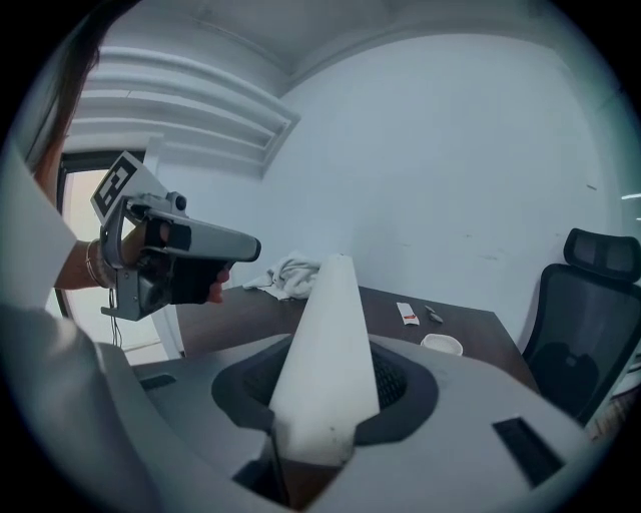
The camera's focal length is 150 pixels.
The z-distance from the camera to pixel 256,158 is 134.6cm.
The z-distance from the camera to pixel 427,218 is 61.1cm.
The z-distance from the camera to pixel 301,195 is 106.3cm.
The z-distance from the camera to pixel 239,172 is 124.7cm.
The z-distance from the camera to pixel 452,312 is 50.6cm.
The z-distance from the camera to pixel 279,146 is 118.3cm.
